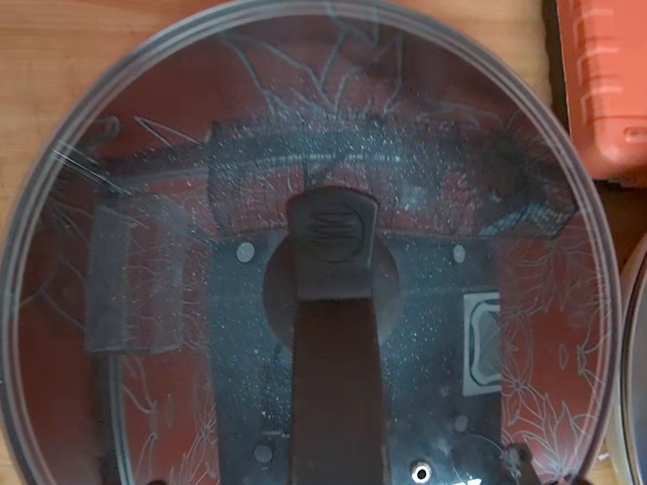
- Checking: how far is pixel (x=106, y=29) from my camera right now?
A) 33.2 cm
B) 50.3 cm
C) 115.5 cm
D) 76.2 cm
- A
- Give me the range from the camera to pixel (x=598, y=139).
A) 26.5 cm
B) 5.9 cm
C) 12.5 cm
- A
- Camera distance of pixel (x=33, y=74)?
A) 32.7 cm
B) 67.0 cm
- A
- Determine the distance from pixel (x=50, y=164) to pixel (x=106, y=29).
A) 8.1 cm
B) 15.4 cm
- B
